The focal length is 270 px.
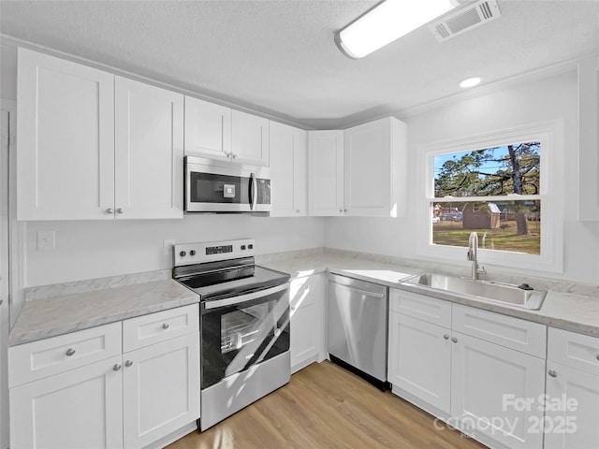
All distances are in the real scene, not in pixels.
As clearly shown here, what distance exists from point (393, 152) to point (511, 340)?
1.64 metres

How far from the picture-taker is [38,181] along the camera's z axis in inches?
56.9

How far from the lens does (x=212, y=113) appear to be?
2086 mm

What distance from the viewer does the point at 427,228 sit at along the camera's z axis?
2.59 m

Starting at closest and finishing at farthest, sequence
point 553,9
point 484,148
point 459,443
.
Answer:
1. point 553,9
2. point 459,443
3. point 484,148

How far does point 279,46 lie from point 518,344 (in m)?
2.20

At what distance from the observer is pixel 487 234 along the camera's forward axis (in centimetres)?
228

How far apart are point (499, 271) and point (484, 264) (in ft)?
0.36

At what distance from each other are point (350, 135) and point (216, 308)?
2.02 m

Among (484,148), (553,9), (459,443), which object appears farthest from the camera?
(484,148)

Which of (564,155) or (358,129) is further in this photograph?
(358,129)

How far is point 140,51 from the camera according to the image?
168cm

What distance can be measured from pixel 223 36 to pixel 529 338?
2.37 metres

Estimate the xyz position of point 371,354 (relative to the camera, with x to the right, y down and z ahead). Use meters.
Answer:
(0.60, 1.08, 2.29)

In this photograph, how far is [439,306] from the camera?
189cm

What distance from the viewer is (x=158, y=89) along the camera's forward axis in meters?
1.82

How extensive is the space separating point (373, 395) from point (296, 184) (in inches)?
76.5

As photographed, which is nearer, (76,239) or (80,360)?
(80,360)

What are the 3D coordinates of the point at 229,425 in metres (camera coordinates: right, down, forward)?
(-0.48, 1.38, 1.89)

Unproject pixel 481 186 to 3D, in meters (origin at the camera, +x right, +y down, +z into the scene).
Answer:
(1.55, -0.32, 2.33)

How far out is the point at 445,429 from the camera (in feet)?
6.08

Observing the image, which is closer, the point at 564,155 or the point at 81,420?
the point at 81,420

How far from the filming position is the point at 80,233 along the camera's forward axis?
6.00 feet
